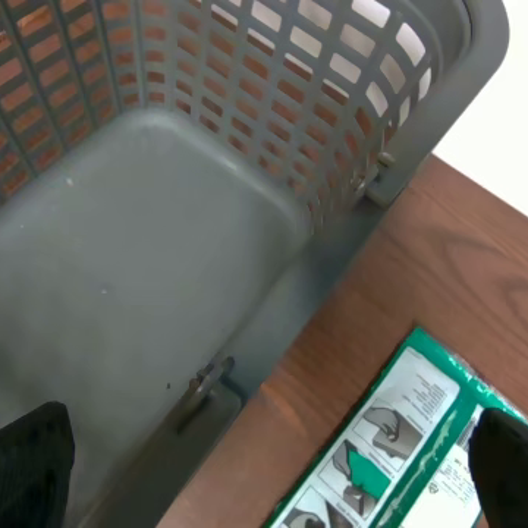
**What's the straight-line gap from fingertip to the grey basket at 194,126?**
44.6 centimeters

